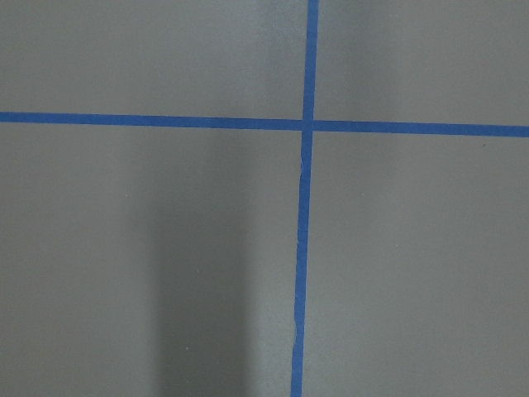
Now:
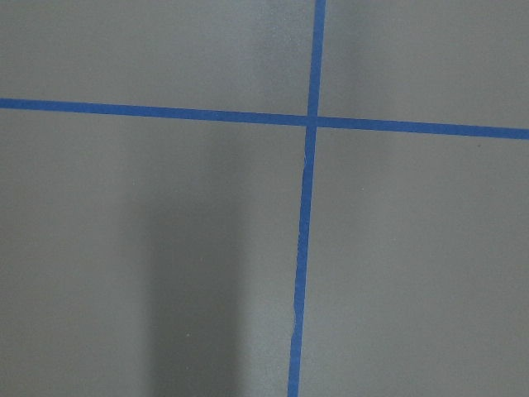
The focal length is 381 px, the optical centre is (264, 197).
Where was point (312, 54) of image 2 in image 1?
[306, 55]
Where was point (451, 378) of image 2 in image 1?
[459, 387]
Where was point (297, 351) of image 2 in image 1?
[298, 361]
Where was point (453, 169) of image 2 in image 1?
[457, 170]
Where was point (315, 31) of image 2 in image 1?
[309, 30]
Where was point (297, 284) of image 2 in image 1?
[297, 294]
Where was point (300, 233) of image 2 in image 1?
[299, 241]
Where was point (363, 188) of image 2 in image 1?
[363, 193]
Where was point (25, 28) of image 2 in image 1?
[12, 39]
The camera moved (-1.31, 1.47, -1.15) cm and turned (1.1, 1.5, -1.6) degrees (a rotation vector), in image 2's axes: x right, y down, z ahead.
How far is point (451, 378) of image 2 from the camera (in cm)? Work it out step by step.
In image 1: (459, 387)
Lens distortion: small
Without the rotation = (459, 387) rotated by (-1.1, -1.5, 1.6) degrees = (443, 399)
Shift in y = 399 - 378 = 21 px
Pixels from centre = 399 - 197 = 202 px
Depth = (focal length · move down - pixels from centre · move ahead) / shift = (381 · 1.47 - 202 · (-1.15)) / 21 = (560.07 - (-232.3)) / 21 = 792.37 / 21 = 37.7 cm
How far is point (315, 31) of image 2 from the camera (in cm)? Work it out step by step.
In image 1: (309, 30)
Lens distortion: small
Without the rotation = (309, 30) rotated by (-1.1, -1.5, 1.6) degrees = (303, 40)
Shift in x = 303 - 315 = -12 px
Pixels from centre = 303 - 264 = 39 px
Depth = (focal length · move right - pixels from centre · move ahead) / shift = (381 · (-1.31) - 39 · (-1.15)) / (-12) = (-499.11 - (-44.85)) / (-12) = -454.26 / (-12) = 37.9 cm
